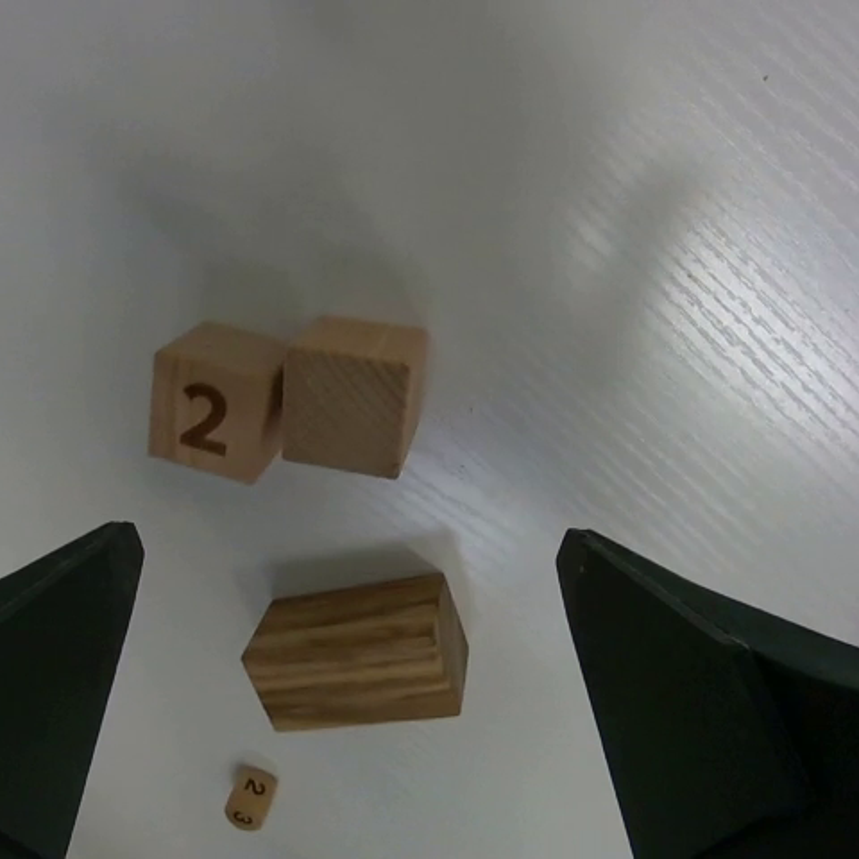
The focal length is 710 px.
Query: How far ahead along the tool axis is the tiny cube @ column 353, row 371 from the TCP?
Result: 0.038 m.
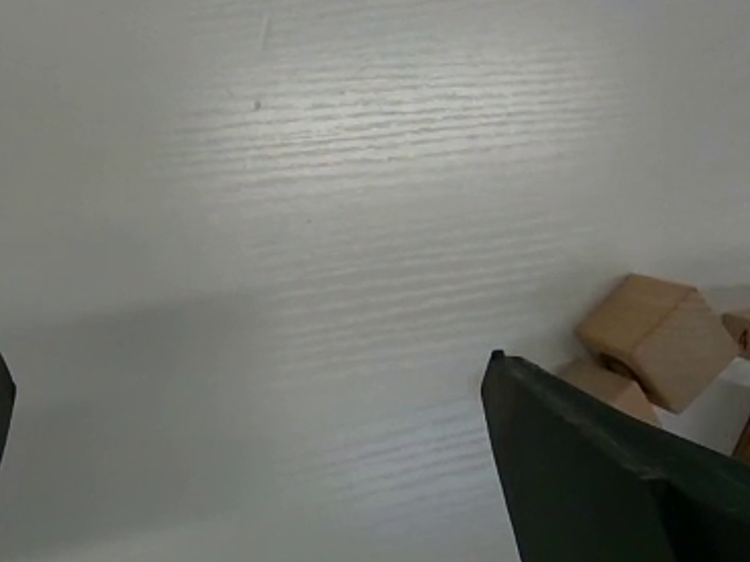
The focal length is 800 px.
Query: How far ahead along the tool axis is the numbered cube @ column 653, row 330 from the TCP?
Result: 0.060 m.
